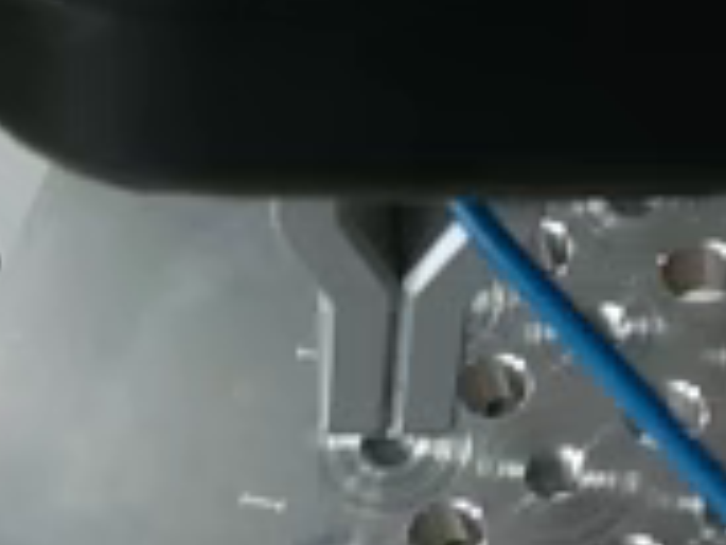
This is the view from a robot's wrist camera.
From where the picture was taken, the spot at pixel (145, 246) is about 0.214m away.
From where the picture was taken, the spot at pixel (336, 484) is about 0.188m away.
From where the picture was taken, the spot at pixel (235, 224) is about 0.214m away.
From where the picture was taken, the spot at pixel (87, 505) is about 0.193m away.
